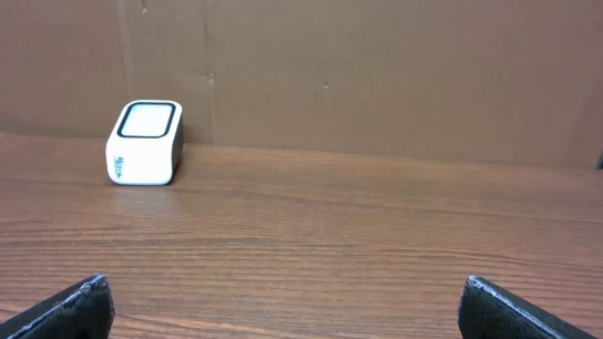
(1) Range to point (198, 110)?
Solution: 62.2 cm
(2) What's the camera depth reading for point (166, 74)?
Solution: 59.5 cm
(3) I want to know how far point (572, 155) is from the camera.
Solution: 63.5 cm
(4) camera to point (215, 108) distance pls
Solution: 61.9 cm
(5) What's the depth to point (318, 106)?
Solution: 61.1 cm
(6) What is the depth value of point (545, 249)?
Solution: 42.5 cm
